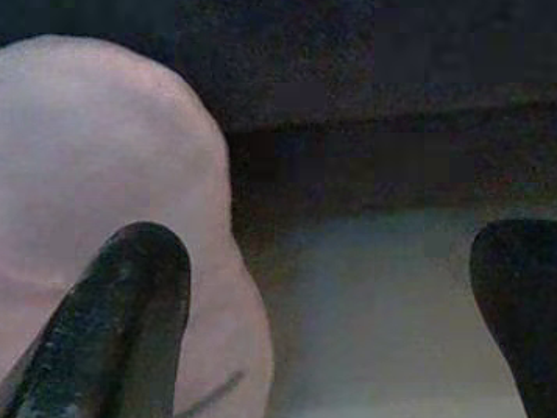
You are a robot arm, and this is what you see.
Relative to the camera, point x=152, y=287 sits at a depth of 0.074 m.
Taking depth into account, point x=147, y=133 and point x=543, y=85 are 0.172 m apart.
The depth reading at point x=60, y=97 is 0.251 m.
